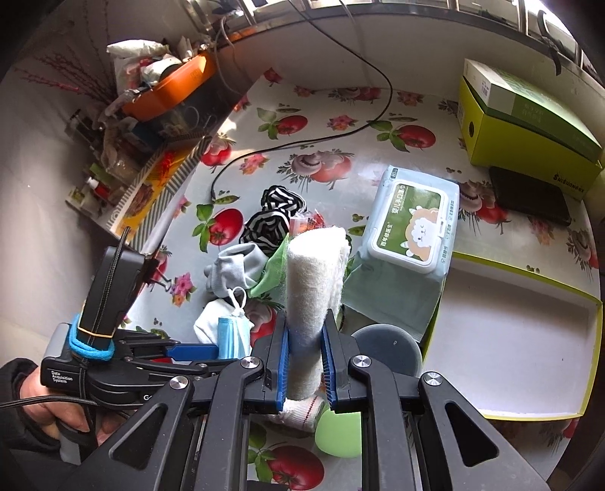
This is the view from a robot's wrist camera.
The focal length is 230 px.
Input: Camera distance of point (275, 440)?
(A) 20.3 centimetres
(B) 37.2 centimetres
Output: A
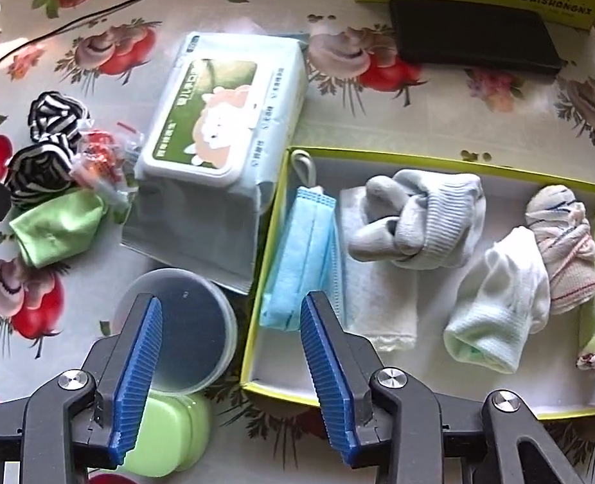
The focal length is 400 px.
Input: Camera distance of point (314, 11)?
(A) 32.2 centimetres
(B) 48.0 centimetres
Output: A
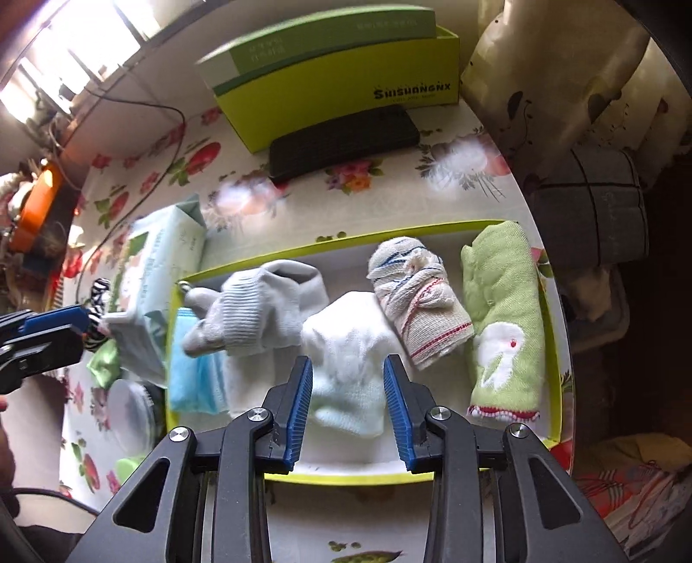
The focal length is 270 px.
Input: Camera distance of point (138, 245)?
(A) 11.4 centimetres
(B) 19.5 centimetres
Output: B
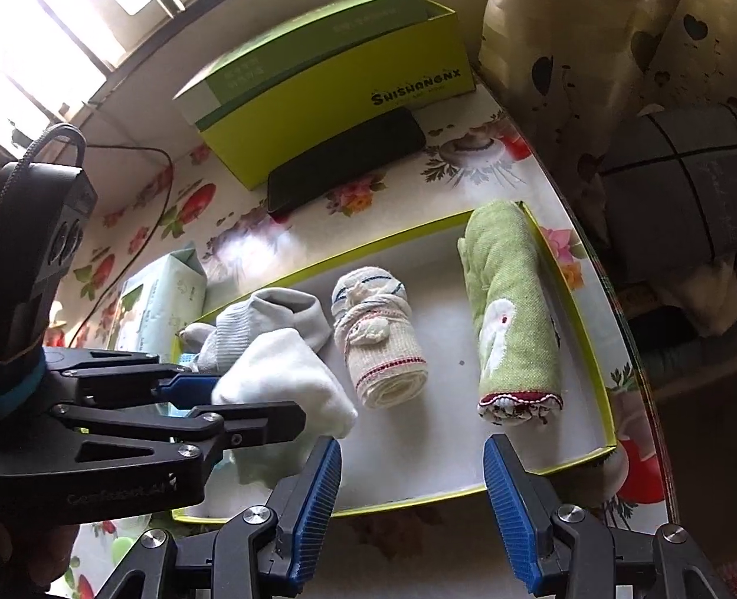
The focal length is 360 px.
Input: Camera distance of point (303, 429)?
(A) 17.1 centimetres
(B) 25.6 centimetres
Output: A
